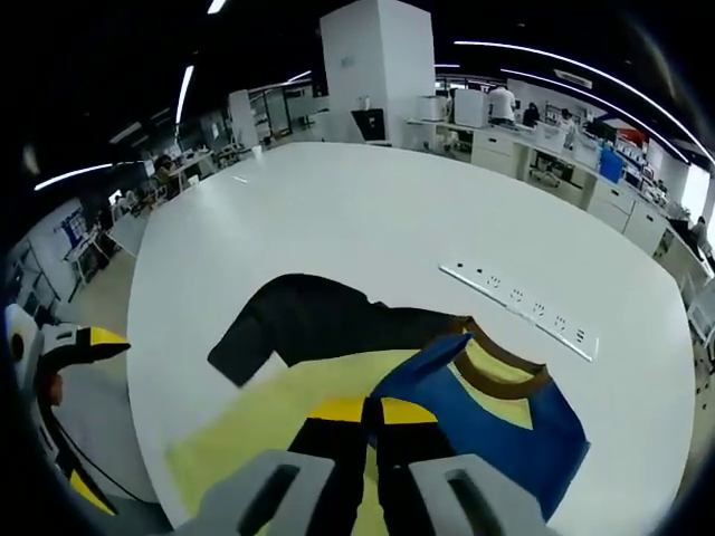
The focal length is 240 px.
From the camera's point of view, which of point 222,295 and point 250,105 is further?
point 250,105

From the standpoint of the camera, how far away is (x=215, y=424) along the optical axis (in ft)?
0.668

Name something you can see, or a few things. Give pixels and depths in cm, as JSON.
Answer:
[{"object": "brown ribbed collar", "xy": [503, 369], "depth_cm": 22.9}, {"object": "round table", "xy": [335, 212], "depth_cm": 52.2}, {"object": "white strip", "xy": [520, 307], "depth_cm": 29.1}, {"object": "blue sleeve", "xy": [492, 419], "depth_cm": 19.2}, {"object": "black sleeve", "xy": [302, 324], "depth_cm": 29.6}]

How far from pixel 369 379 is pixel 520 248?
369 millimetres

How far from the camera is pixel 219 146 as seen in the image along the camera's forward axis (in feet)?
14.065

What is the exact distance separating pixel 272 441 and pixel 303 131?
260.94 inches

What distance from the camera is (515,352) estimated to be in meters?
0.245

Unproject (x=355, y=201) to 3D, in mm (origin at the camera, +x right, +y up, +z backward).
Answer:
(-31, 211, -555)

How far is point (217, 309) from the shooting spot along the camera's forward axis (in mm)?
337

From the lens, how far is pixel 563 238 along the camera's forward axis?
1.327 feet

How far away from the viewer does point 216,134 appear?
4051 millimetres

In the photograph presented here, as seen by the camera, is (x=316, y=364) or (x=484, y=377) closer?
(x=484, y=377)

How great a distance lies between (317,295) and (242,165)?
52.31 inches

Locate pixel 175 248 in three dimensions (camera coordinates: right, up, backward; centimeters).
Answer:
(-56.9, 11.4, -51.9)

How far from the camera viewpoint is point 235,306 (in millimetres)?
338

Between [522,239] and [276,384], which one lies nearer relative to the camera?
[276,384]

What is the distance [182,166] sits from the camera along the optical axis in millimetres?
3002

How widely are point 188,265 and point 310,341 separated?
41.3cm
